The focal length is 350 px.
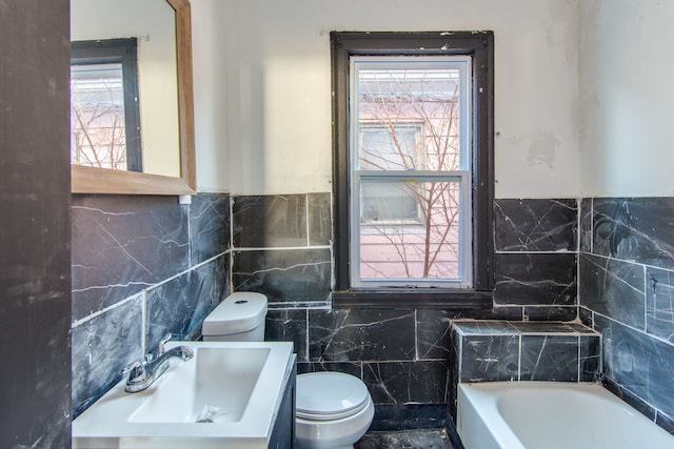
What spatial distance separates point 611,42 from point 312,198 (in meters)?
1.60

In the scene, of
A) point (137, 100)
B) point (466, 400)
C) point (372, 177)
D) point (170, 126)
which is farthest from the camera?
point (372, 177)

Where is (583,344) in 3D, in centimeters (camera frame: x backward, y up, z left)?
(-168, -58, -119)

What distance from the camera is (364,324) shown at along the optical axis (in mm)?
1864

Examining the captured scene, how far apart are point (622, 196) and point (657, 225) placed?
219 millimetres

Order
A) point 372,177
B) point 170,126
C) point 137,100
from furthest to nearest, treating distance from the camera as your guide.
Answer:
1. point 372,177
2. point 170,126
3. point 137,100

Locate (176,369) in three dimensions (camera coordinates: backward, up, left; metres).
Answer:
(-1.05, -0.44, 0.48)

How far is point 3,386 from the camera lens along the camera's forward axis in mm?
315

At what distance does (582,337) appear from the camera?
1.69m

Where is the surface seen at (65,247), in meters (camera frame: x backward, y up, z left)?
(-0.39, -0.03, 0.31)

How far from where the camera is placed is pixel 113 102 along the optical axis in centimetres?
90

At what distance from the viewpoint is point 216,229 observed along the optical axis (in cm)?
167

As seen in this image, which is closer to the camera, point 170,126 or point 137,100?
point 137,100

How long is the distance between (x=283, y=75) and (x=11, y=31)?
1.64m

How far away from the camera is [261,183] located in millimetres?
1866

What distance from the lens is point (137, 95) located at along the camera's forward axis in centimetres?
101

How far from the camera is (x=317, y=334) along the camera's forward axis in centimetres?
187

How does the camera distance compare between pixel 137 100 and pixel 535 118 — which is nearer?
pixel 137 100

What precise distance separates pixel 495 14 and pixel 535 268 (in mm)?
1372

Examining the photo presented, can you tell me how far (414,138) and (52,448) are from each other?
1.88 metres

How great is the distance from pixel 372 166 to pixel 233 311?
1051 millimetres

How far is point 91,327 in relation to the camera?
2.75ft

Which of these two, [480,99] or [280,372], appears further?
[480,99]
